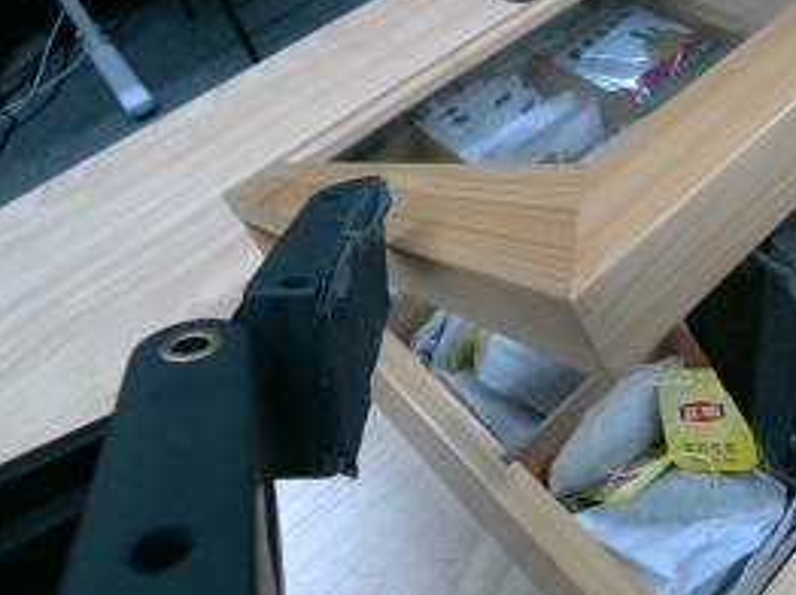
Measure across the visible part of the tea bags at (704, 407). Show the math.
True span: about 3.3 cm
Edge pixels: (697, 367), (716, 472)
Apparent span = sqrt((716 - 697)^2 + (472 - 367)^2) = 107 px
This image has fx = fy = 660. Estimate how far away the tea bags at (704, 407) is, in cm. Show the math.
Distance = focal length * true span / apparent span = 660 * 3.3 / 107 = 20.4 cm
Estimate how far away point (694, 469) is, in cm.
20.8
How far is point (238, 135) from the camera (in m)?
0.421
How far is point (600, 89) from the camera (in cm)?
29.3
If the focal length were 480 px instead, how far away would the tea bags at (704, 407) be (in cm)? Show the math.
Distance = focal length * true span / apparent span = 480 * 3.3 / 107 = 14.8 cm
